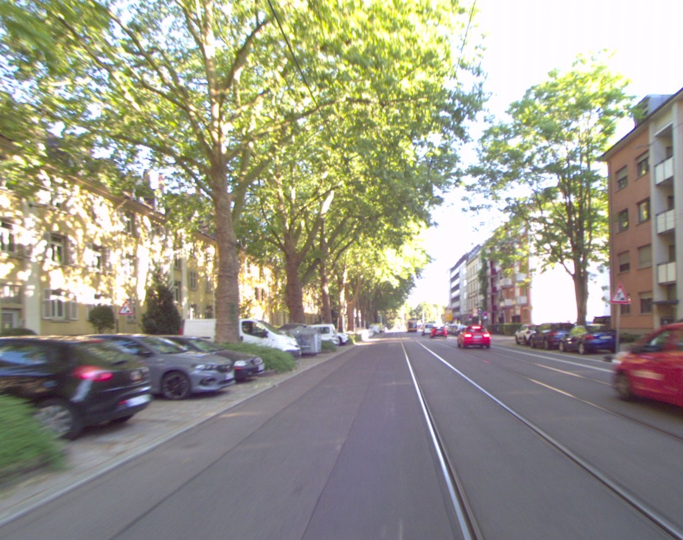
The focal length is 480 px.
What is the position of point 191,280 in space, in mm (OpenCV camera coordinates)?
(-12557, 1297, 43754)

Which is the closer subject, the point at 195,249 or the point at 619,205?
the point at 619,205

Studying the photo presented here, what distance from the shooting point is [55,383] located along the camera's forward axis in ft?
22.5

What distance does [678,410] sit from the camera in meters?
6.30

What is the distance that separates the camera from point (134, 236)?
35080mm

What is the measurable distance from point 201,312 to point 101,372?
39162 mm

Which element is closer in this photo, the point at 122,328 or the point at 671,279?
the point at 671,279

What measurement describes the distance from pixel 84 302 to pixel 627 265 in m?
34.0

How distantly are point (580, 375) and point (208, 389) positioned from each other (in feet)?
36.0

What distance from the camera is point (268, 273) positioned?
2617 inches

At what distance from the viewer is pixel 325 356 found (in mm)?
26603

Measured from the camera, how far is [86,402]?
22.5 ft

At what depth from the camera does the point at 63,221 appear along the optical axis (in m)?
28.2

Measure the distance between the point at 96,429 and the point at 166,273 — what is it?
27.2 m

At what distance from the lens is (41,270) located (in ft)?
86.0

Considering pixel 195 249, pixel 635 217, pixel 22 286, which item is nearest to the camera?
pixel 22 286

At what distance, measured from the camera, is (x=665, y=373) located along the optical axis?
22.3 ft

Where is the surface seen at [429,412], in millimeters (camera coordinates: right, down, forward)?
(1742, 2748, 8853)

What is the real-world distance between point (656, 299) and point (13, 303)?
111 feet

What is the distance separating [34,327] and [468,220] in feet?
94.3

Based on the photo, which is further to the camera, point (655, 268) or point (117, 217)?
point (117, 217)

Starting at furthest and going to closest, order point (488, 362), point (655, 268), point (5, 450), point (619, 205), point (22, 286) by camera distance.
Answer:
point (619, 205), point (655, 268), point (22, 286), point (488, 362), point (5, 450)

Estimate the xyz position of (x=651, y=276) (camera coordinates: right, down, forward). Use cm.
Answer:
(1904, 45, 2759)
